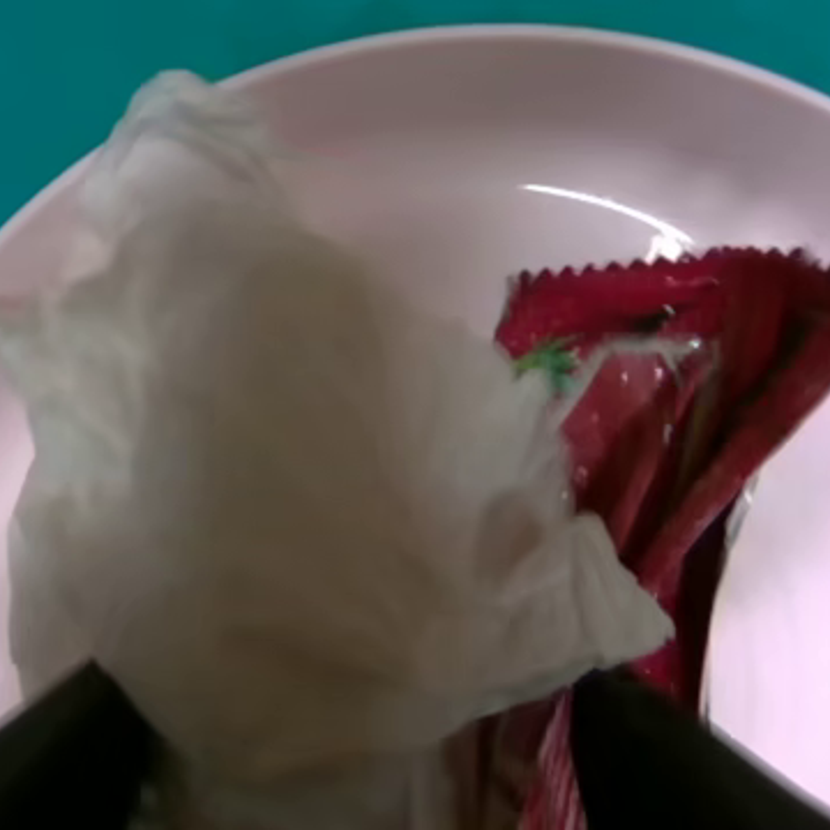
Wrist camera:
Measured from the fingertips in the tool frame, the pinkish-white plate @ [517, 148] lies 2.2 cm to the right, 6.0 cm up and 3.7 cm forward.
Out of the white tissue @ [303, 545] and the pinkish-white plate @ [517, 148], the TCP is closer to the white tissue.
